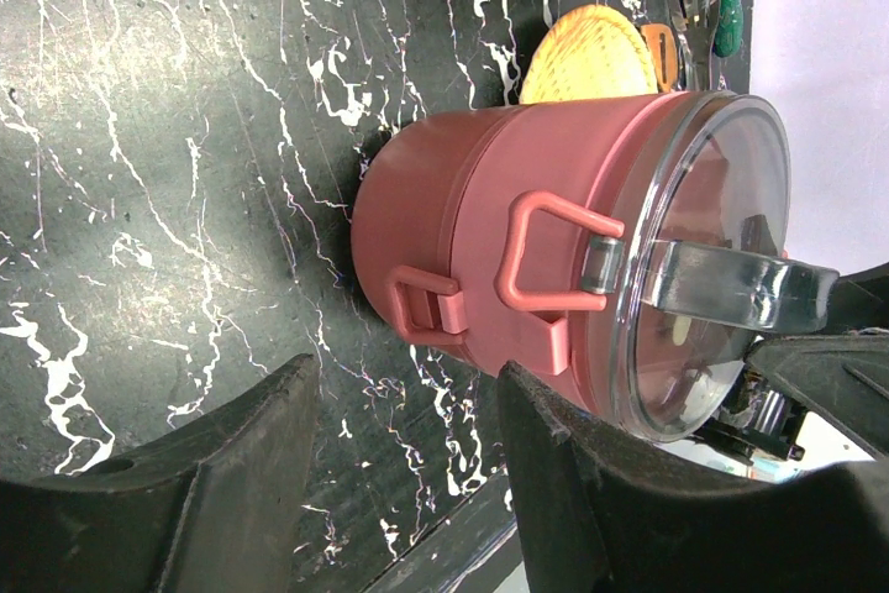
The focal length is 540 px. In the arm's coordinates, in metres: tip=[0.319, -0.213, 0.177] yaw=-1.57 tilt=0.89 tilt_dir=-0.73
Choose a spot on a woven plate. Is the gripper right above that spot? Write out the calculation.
Woven plate: at (592, 61)
Where the gripper would land: (205, 273)
Offset right in the image ≈ 0.293 m
Offset up in the image ≈ 0.130 m
Image right, in the arm's axes = (cos(yaw), sin(yaw)) = (cos(-1.57), sin(-1.57)) = (0.001, -1.000)
Image up, in the arm's axes = (-sin(yaw), cos(yaw)) = (1.000, 0.001)
Move = offset right · image right + offset up · image up = 0.293 · (0.001, -1.000) + 0.130 · (1.000, 0.001) = (0.130, -0.293) m
Target = tip + move = (0.319, -0.213) + (0.130, -0.293) = (0.449, -0.506) m
Distance to move = √(0.130² + (-0.293)²) = 0.321 m
Lined up (within 0.02 m)? 0.321 ≥ 0.02, so no
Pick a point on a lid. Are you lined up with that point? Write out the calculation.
Lid: at (705, 197)
Where the gripper would land: (205, 273)
Offset right in the image ≈ 0.116 m
Offset up in the image ≈ 0.044 m
Image right, in the arm's axes = (cos(yaw), sin(yaw)) = (cos(-1.57), sin(-1.57)) = (0.001, -1.000)
Image up, in the arm's axes = (-sin(yaw), cos(yaw)) = (1.000, 0.001)
Move = offset right · image right + offset up · image up = 0.116 · (0.001, -1.000) + 0.044 · (1.000, 0.001) = (0.044, -0.116) m
Target = tip + move = (0.319, -0.213) + (0.044, -0.116) = (0.363, -0.329) m
Distance to move = √(0.044² + (-0.116)²) = 0.124 m
Lined up (within 0.02 m)? 0.124 ≥ 0.02, so no
